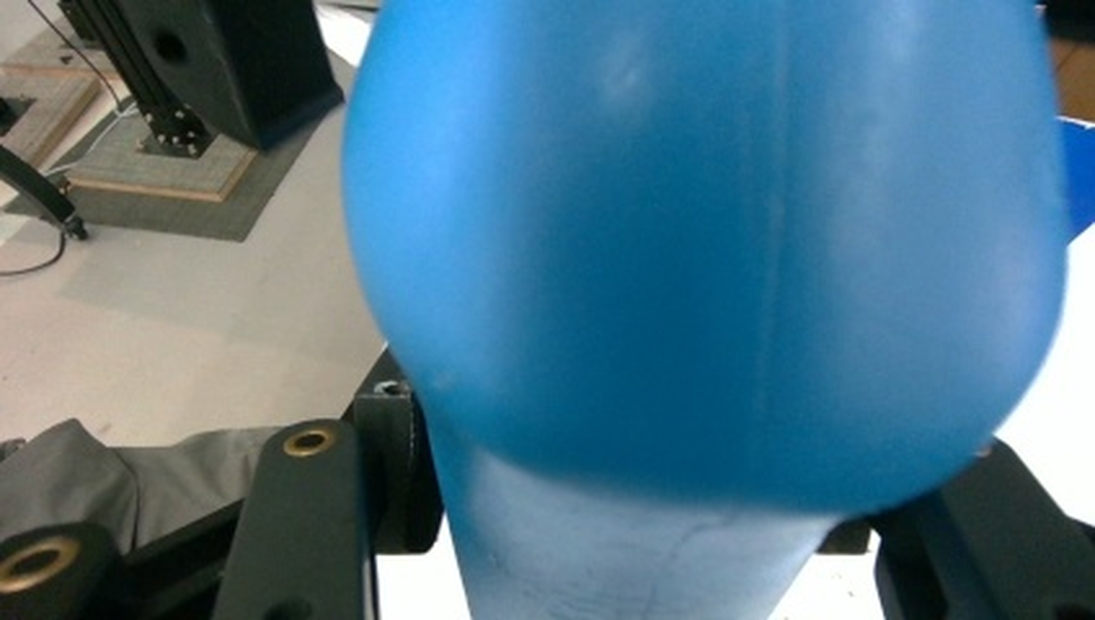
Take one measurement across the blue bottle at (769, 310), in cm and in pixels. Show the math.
True size ≈ 6.4 cm
Opposite edges: (373, 310), (1060, 310)
Size in pixels = 1060 - 373 = 687 px
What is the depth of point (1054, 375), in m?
0.35
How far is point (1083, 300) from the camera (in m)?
0.39
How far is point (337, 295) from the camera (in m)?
1.20
